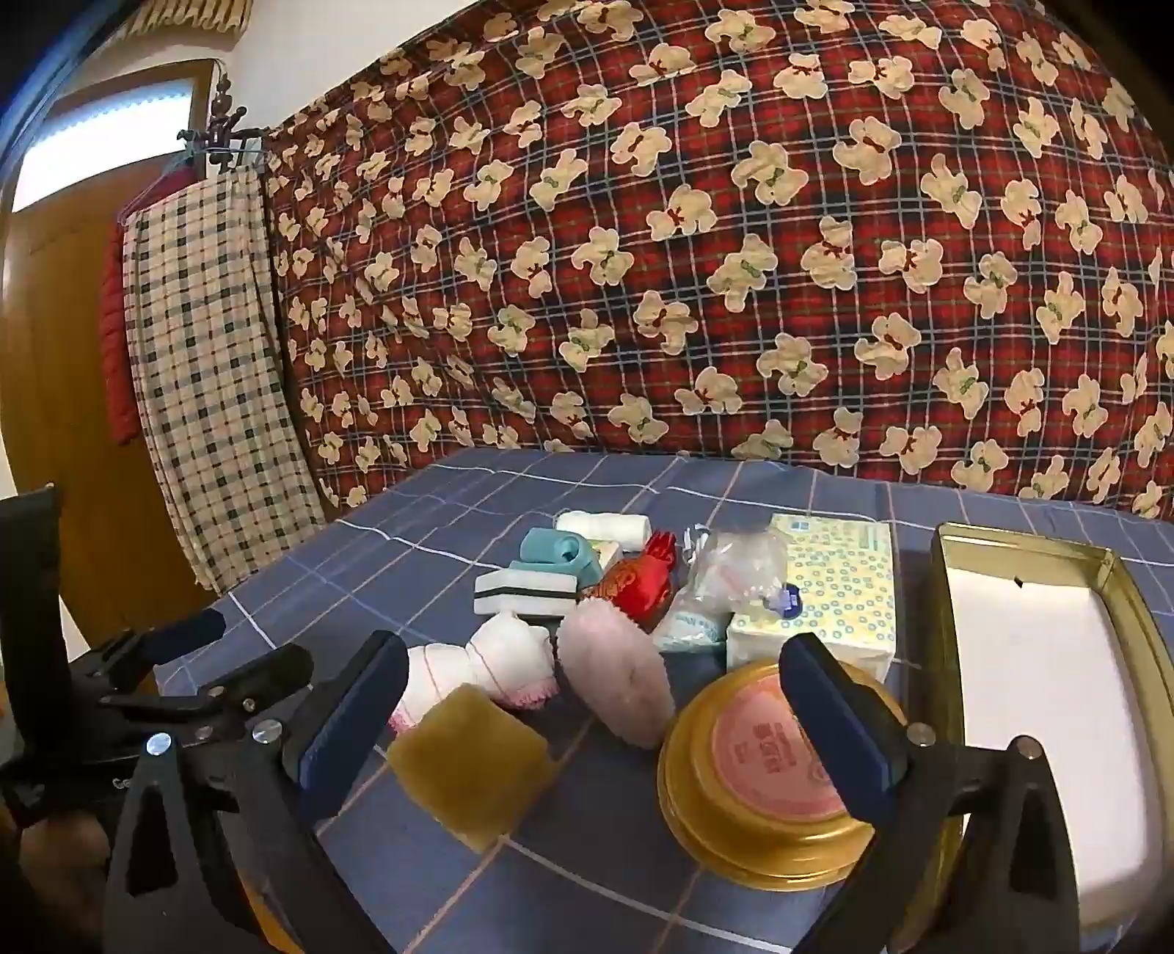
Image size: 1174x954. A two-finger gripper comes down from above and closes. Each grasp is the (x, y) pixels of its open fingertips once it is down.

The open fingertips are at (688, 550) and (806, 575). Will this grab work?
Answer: Yes

